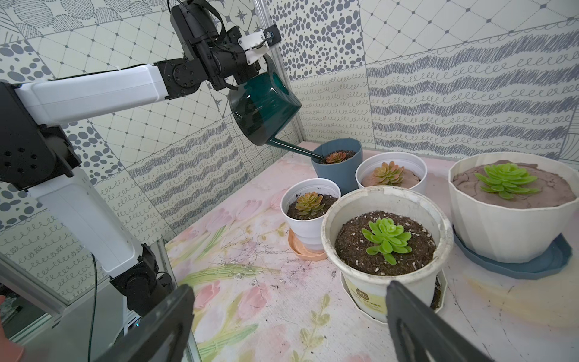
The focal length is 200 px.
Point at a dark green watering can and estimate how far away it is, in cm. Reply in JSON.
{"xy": [263, 109], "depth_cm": 51.1}
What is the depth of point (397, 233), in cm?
28.5
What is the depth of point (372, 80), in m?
0.634
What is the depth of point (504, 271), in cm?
31.1
